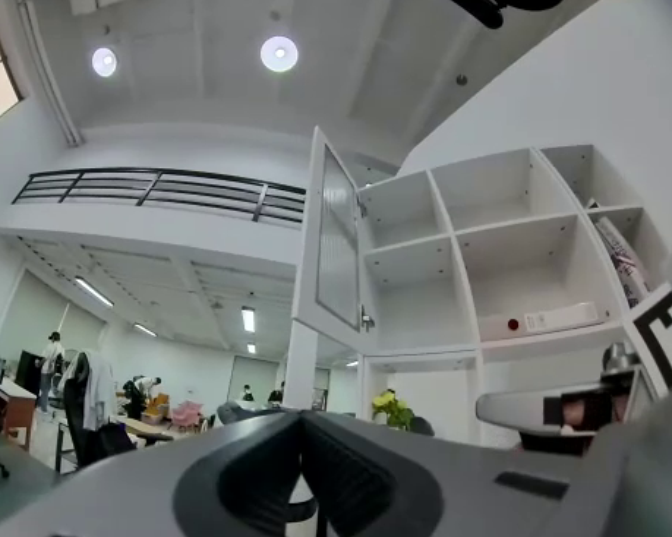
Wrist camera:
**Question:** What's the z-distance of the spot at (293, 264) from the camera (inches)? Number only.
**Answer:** 84.7

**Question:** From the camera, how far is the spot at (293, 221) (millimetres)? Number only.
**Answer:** 2665

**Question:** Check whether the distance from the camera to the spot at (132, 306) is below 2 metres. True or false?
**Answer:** false

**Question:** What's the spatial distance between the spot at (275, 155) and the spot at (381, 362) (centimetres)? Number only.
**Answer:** 366.1

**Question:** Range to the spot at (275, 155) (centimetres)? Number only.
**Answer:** 336.6

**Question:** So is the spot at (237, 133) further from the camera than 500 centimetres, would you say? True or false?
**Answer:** false

